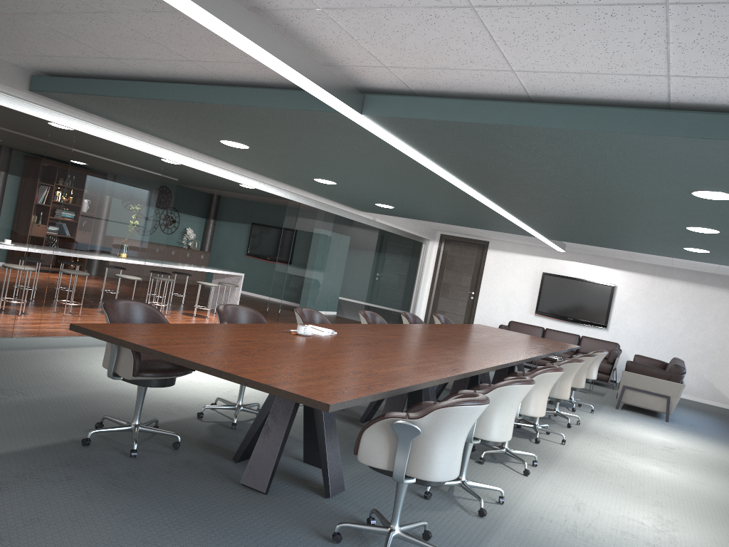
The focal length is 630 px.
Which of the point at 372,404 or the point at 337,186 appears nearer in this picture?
the point at 372,404

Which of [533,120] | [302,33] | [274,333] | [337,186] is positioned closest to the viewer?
[302,33]

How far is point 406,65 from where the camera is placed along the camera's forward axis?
3.03 metres

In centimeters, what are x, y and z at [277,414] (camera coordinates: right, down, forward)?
(-45, 73, 327)

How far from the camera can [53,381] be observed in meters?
4.44

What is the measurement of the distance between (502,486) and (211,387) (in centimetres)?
246

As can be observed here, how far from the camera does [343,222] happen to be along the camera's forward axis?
968cm

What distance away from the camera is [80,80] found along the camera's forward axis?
454 cm

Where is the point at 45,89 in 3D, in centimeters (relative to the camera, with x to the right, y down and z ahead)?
(-237, -137, 470)

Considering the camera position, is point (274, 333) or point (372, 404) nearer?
point (274, 333)

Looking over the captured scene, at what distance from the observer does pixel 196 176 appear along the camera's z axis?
30.4ft

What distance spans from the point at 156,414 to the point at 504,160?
278cm

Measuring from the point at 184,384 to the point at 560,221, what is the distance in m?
4.01

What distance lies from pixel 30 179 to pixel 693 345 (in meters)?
10.3

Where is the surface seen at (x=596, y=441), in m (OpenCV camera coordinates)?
(2.17, 1.57, 5.90)

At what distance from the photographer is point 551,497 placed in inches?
157

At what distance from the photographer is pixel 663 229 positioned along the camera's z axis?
223 inches

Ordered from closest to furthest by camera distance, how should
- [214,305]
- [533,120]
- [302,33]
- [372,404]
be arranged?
[302,33] < [533,120] < [372,404] < [214,305]

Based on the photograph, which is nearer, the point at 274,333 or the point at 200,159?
the point at 274,333

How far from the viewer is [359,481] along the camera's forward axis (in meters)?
3.60

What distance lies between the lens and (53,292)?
542 cm

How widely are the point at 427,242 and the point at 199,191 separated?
588 centimetres

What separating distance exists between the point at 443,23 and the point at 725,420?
28.8ft
